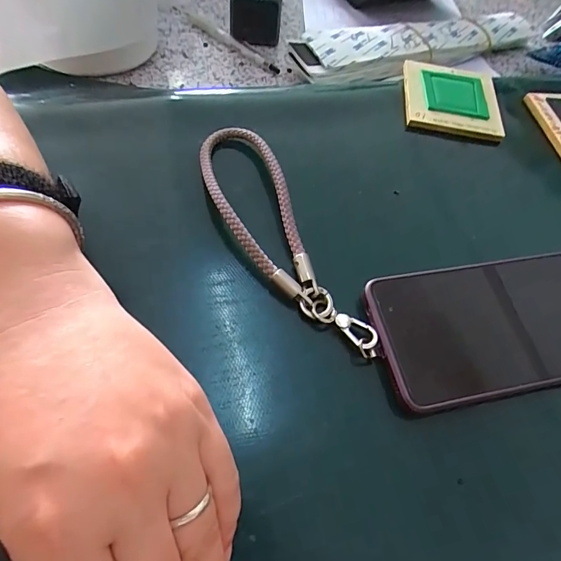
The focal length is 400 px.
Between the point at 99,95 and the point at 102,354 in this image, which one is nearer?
the point at 102,354

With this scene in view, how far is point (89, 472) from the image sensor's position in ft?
0.36

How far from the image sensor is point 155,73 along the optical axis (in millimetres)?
399

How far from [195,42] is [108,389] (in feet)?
1.39

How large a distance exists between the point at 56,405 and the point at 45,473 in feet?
0.06

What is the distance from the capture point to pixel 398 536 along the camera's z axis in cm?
25.2

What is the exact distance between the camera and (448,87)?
347mm

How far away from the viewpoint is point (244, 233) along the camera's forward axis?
0.24 m

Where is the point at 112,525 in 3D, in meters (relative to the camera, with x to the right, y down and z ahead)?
(-0.047, 0.069, 0.112)

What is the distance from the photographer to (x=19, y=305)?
0.447ft

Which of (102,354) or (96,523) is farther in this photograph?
(102,354)

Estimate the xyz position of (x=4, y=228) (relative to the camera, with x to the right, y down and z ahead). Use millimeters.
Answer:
(-102, -19, 148)

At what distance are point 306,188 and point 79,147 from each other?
210 millimetres

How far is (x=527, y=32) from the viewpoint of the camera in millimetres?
479

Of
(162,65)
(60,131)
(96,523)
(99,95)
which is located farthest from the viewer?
(162,65)

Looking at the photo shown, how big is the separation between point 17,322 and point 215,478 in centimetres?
8.8

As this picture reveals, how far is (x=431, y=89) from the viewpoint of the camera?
34.4 cm

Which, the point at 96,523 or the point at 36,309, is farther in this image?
the point at 36,309

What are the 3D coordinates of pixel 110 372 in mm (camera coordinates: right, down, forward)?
(-56, 30, 132)

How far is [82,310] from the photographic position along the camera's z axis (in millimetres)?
146

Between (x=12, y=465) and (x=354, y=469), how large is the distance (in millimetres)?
207

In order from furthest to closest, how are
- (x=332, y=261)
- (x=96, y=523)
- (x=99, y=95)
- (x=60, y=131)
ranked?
(x=332, y=261), (x=99, y=95), (x=60, y=131), (x=96, y=523)

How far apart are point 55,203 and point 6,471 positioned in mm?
106
